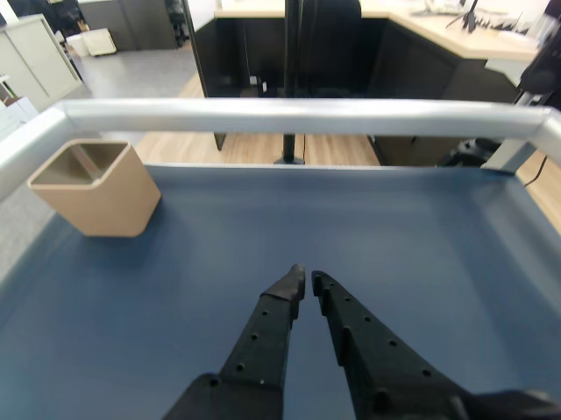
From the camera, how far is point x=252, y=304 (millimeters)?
About 288 mm.
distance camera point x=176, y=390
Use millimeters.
That's 232 mm.
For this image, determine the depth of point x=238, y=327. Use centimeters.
27.1 cm or so.
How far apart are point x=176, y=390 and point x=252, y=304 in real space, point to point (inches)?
I'd say 4.6 in.
